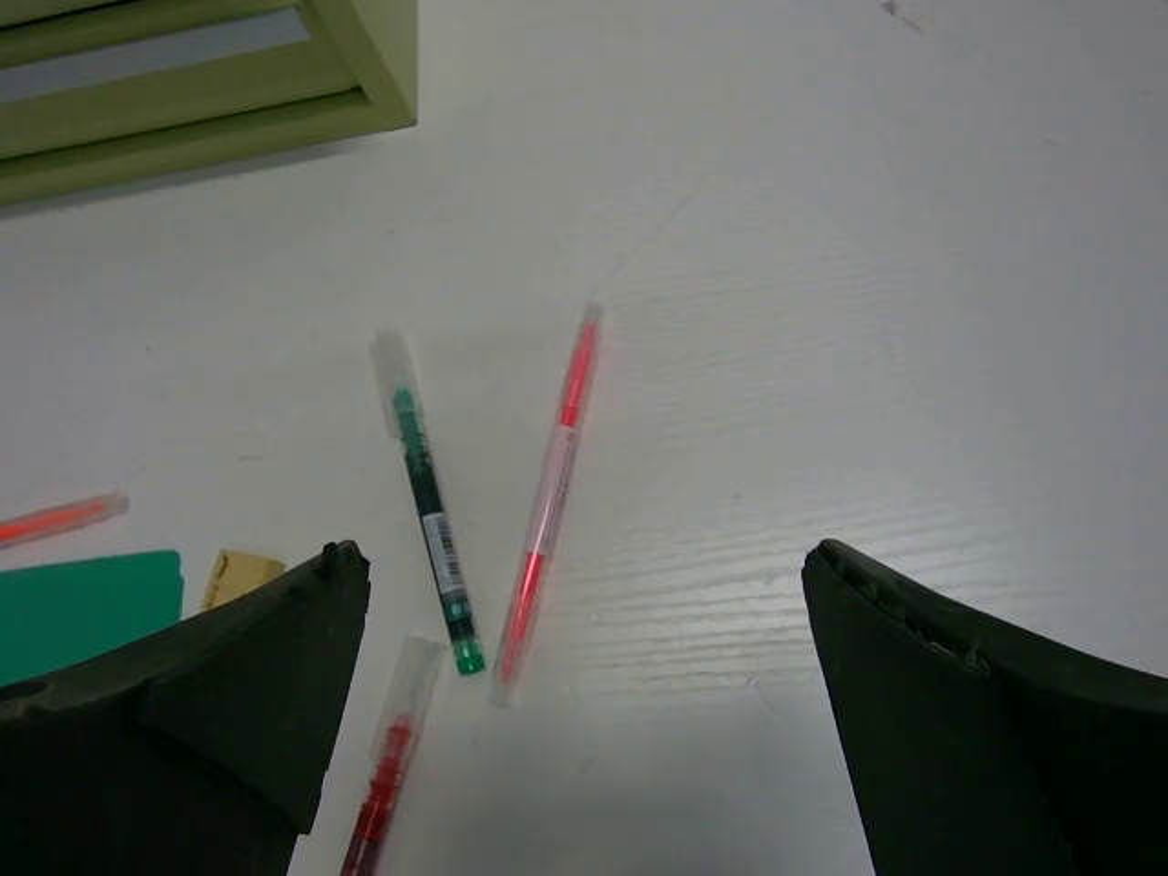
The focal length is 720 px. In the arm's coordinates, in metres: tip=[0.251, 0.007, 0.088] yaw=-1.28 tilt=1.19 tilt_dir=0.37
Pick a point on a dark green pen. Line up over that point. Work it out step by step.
Dark green pen: pixel (431, 521)
Going straight down, the gripper lands at: (642, 610)
Offset right in the image ≈ -0.075 m
Offset up in the image ≈ 0.033 m
Image right, in the arm's axes = (cos(yaw), sin(yaw)) = (cos(-1.28), sin(-1.28)) = (0.287, -0.958)
Image up, in the arm's axes = (-sin(yaw), cos(yaw)) = (0.958, 0.287)
Move = offset right × image right + offset up × image up = -0.075 × (0.287, -0.958) + 0.033 × (0.958, 0.287) = (0.010, 0.081) m
New position = tip + move = (0.251, 0.007) + (0.010, 0.081) = (0.261, 0.088) m
Distance to move = √(0.010² + 0.081²) = 0.082 m
Lined up to begin with (within 0.02 m)? 0.082 ≥ 0.02, so no
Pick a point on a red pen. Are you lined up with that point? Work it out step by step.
Red pen: pixel (389, 776)
Going straight down, the gripper lands at: (642, 610)
Offset right in the image ≈ -0.087 m
Offset up in the image ≈ -0.053 m
Image right, in the arm's axes = (cos(yaw), sin(yaw)) = (cos(-1.28), sin(-1.28)) = (0.287, -0.958)
Image up, in the arm's axes = (-sin(yaw), cos(yaw)) = (0.958, 0.287)
Move = offset right × image right + offset up × image up = -0.087 × (0.287, -0.958) + (-0.053) × (0.958, 0.287) = (-0.076, 0.068) m
New position = tip + move = (0.251, 0.007) + (-0.076, 0.068) = (0.175, 0.075) m
Distance to move = √((-0.076)² + 0.068²) = 0.102 m
Lined up (within 0.02 m)? 0.102 ≥ 0.02, so no
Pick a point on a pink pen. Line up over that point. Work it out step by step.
Pink pen: pixel (548, 504)
Going straight down, the gripper lands at: (642, 610)
Offset right in the image ≈ -0.032 m
Offset up in the image ≈ 0.038 m
Image right, in the arm's axes = (cos(yaw), sin(yaw)) = (cos(-1.28), sin(-1.28)) = (0.287, -0.958)
Image up, in the arm's axes = (-sin(yaw), cos(yaw)) = (0.958, 0.287)
Move = offset right × image right + offset up × image up = -0.032 × (0.287, -0.958) + 0.038 × (0.958, 0.287) = (0.027, 0.042) m
New position = tip + move = (0.251, 0.007) + (0.027, 0.042) = (0.278, 0.049) m
Distance to move = √(0.027² + 0.042²) = 0.050 m
Lined up to begin with (within 0.02 m)? 0.050 ≥ 0.02, so no
